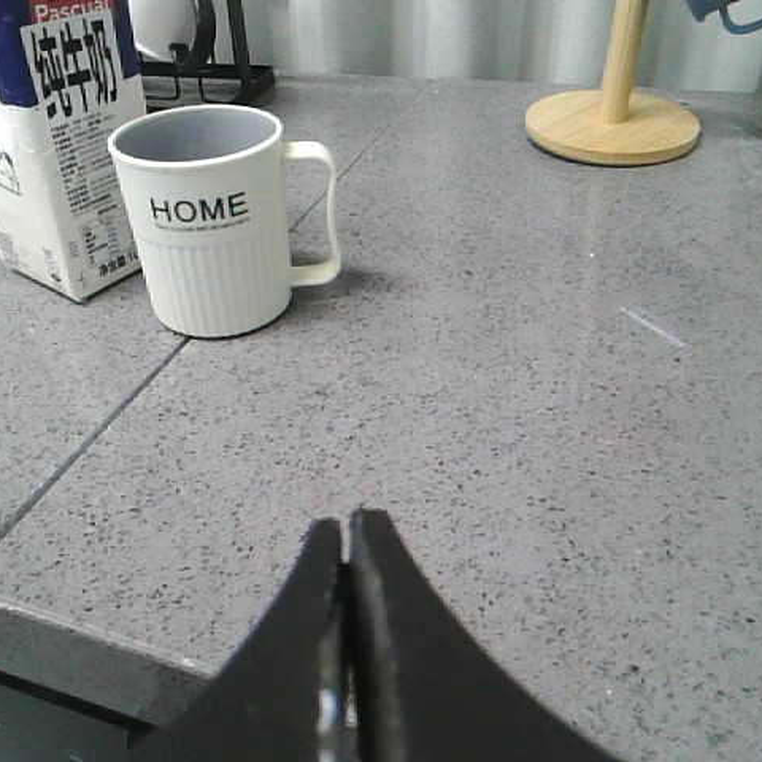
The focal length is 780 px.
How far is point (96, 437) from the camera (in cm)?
34.6
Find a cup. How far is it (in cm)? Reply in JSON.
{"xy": [199, 167], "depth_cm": 34.6}
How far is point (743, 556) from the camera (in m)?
0.278
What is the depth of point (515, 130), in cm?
62.4
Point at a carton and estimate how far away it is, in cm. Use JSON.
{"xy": [43, 75], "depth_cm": 37.2}
